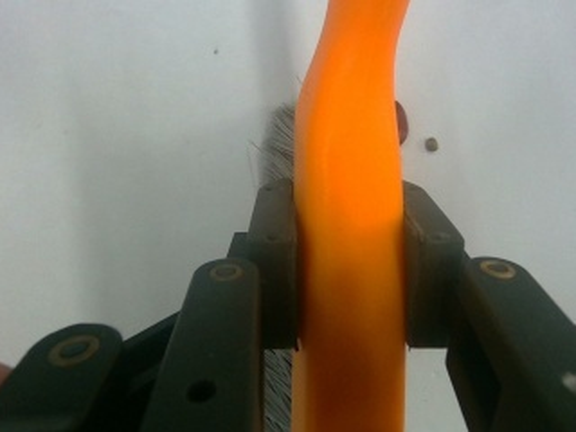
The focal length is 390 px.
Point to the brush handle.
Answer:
(348, 135)

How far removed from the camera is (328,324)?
0.081 meters

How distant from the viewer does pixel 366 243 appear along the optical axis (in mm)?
81

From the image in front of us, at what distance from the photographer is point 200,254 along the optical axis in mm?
146

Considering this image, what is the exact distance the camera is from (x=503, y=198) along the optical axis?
0.148 meters

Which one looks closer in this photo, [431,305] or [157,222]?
[431,305]

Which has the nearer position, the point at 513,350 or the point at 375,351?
the point at 513,350

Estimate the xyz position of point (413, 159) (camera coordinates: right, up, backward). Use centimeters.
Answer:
(4.8, 2.2, -14.9)

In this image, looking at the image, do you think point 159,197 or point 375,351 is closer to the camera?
point 375,351

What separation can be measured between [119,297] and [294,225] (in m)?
0.092

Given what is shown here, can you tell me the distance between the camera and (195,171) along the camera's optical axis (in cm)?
14.8

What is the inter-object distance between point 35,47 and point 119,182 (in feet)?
0.196

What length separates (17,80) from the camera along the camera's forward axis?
14.9 centimetres

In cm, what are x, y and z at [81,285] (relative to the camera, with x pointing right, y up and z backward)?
(-7.4, -2.5, -14.5)

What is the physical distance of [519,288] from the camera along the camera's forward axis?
0.066 m

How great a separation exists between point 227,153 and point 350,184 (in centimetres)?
7.8

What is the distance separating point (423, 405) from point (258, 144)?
0.116 metres

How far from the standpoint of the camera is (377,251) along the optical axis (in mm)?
81
